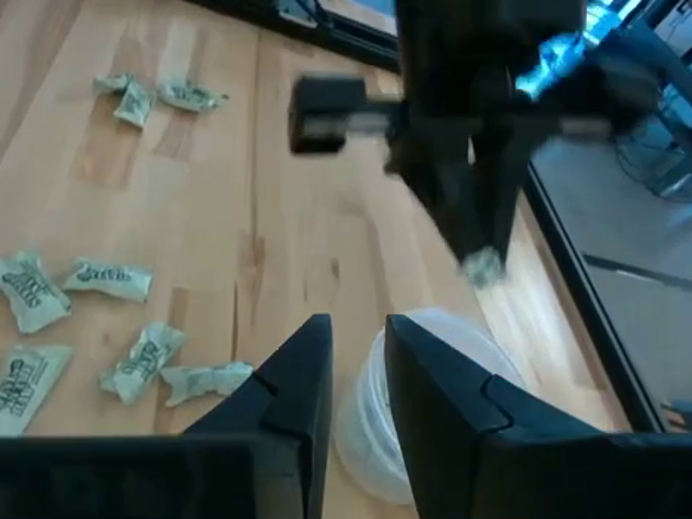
which nearer the spot at pixel column 52, row 285 vs the spot at pixel column 2, row 153:
the spot at pixel column 52, row 285
which nearer the spot at pixel column 165, row 236 vs the spot at pixel column 148, row 114:
the spot at pixel column 165, row 236
which nearer the spot at pixel column 354, row 151 vs the spot at pixel column 504, row 389:
the spot at pixel column 504, row 389
viewer distance to the spot at pixel column 572, row 334:
0.484 meters
distance from the spot at pixel column 52, row 285 to the spot at pixel column 2, row 153:
0.125 meters
the spot at pixel column 572, row 334–the spot at pixel column 504, row 389 distance:
0.460 meters
